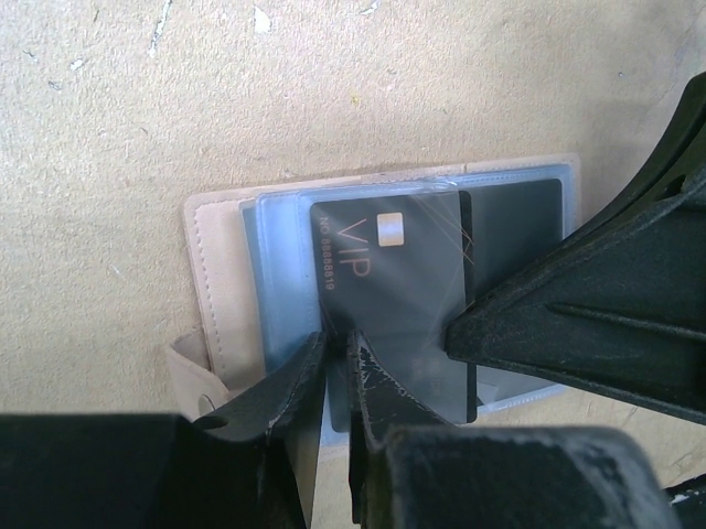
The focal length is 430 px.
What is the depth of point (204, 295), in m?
0.14
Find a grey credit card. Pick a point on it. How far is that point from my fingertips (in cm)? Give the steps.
Where the fingertips would meet: at (334, 340), depth ≈ 14.8 cm
Grey credit card: at (393, 256), depth ≈ 14.9 cm
Ahead = object depth - fingertip depth = 14.9 - 14.8 = 0.1 cm
Right of the fingertips ≈ 2.0 cm
Down from the fingertips ≈ -2.9 cm
Distance = √(ahead² + right² + down²) = √(0.1² + 2.0² + (-2.9)²) = 3.5 cm
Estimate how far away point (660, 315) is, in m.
0.13
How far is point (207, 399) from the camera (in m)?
0.14
